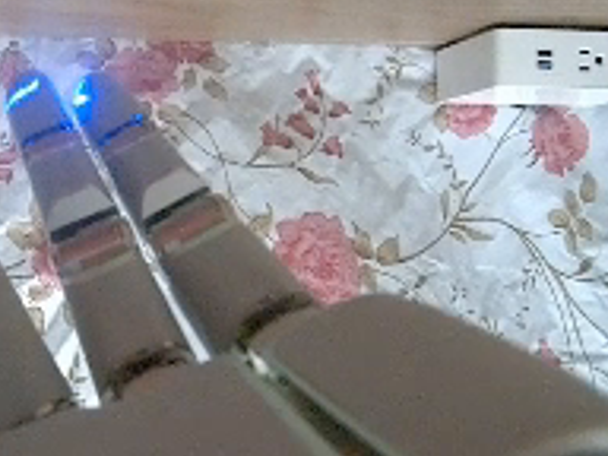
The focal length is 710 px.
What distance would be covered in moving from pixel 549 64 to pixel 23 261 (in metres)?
0.43

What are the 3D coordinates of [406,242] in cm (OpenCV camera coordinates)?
(7.3, 1.1, 66.2)

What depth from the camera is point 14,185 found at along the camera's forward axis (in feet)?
1.73

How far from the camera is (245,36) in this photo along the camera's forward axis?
2.016 ft

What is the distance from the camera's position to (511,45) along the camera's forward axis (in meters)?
0.65

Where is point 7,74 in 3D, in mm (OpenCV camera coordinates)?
(-230, -116, 536)

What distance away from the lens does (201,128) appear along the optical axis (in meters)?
0.60

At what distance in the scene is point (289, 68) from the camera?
651 mm

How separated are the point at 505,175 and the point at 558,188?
4.9cm

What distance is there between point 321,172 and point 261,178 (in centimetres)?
5.4

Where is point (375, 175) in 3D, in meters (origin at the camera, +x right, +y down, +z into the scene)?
(0.050, -0.040, 0.665)

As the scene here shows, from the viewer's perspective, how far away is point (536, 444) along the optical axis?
72mm

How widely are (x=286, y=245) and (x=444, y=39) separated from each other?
0.21m

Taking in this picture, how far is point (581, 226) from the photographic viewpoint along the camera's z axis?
754 millimetres

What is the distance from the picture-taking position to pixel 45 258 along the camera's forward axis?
0.53m

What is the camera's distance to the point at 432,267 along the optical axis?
67.0 centimetres
